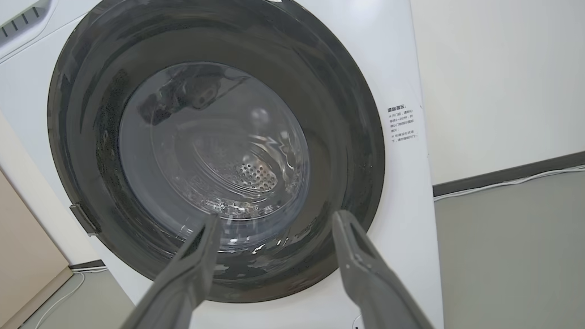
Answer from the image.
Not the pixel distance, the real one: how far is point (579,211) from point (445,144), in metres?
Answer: 0.413
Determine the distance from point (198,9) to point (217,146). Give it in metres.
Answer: 0.188
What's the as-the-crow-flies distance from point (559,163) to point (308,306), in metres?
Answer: 1.076
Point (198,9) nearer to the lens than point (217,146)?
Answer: Yes
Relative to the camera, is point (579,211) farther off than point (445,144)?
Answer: No
